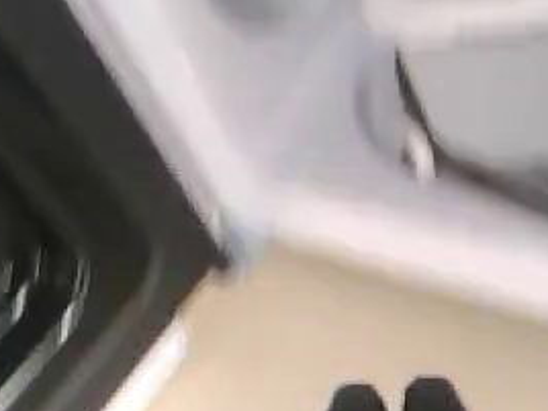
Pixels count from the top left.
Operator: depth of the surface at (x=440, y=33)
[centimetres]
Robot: It's 22.7 centimetres away.
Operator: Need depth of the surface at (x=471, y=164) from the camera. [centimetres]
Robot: Approximately 27.1 centimetres.
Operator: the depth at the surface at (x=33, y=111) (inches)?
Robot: It's 9.9 inches away.
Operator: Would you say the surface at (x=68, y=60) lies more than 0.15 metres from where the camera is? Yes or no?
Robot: yes
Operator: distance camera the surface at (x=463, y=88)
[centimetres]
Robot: 25.2 centimetres.
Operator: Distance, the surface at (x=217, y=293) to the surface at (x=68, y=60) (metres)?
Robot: approx 0.117 metres
